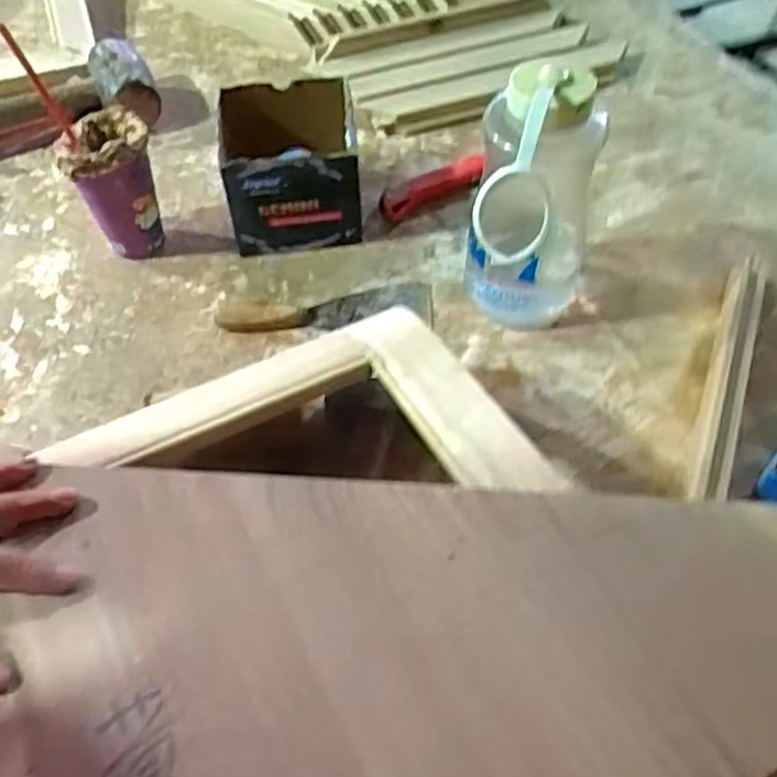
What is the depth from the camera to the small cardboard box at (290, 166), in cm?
77.8
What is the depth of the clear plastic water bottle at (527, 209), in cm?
62.0
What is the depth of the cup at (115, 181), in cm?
74.6
